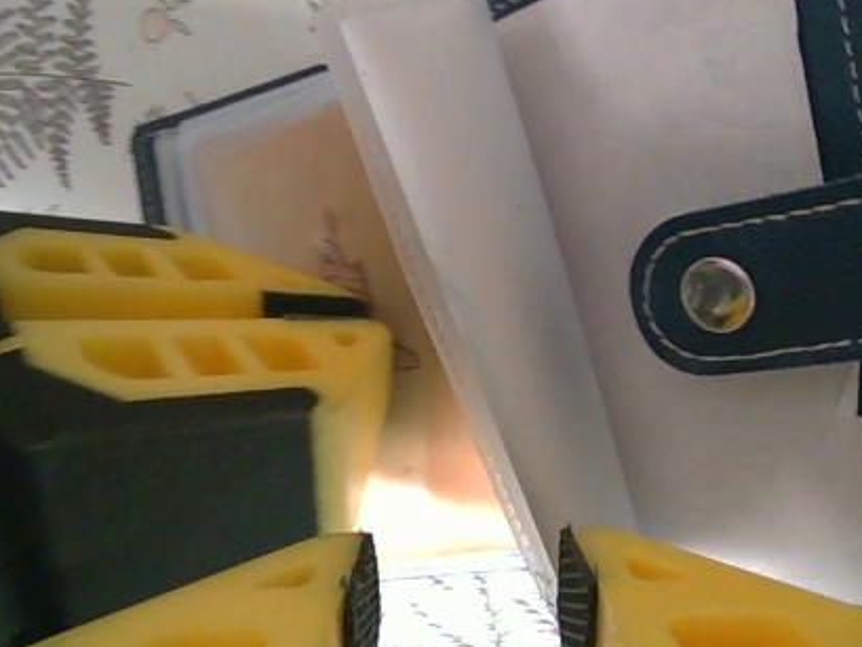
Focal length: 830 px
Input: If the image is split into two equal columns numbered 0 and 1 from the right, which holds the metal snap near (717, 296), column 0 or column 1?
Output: Column 0.
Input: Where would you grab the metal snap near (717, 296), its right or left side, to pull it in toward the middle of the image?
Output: Left.
